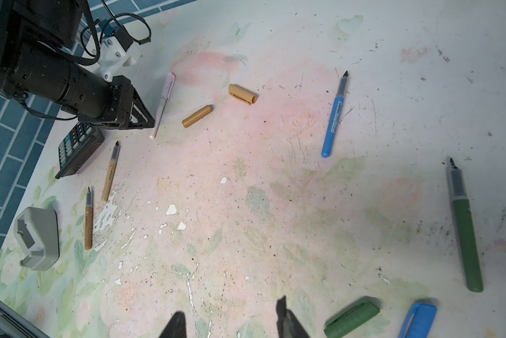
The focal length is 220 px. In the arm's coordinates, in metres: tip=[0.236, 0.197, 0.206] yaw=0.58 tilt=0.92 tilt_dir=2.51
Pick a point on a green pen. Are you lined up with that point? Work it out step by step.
Green pen: pixel (461, 212)
Where the gripper would land if lowered vertically: (297, 299)
Error right in the picture ≈ 0.166 m
Error up in the picture ≈ 0.075 m
Picture right, in the arm's axes = (cos(yaw), sin(yaw)) = (cos(0.58), sin(0.58)) = (0.836, 0.548)
Picture up, in the arm's axes = (-sin(yaw), cos(yaw)) = (-0.548, 0.836)
Move = error right × picture right + error up × picture up = 0.166 × (0.836, 0.548) + 0.075 × (-0.548, 0.836) = (0.098, 0.154) m
New position = tip + move = (0.236, 0.197) + (0.098, 0.154) = (0.334, 0.351) m
Length of the move = √(0.098² + 0.154²) = 0.183 m
Lined up (within 0.02 m)? 0.183 ≥ 0.02, so no
